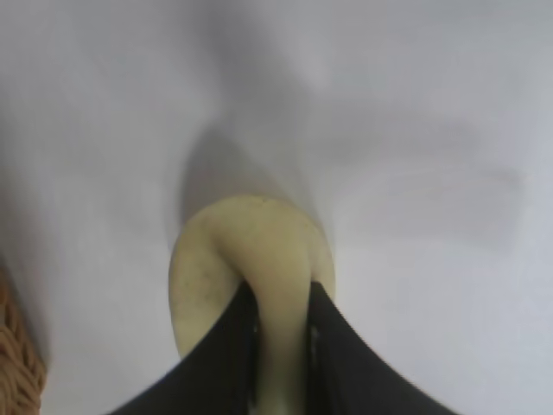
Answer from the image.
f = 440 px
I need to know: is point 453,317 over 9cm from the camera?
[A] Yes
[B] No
[A]
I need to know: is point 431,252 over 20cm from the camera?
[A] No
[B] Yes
[A]
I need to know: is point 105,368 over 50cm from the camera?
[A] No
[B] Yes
[A]
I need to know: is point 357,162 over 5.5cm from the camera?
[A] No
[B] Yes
[B]
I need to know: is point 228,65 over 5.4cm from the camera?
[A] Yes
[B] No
[A]
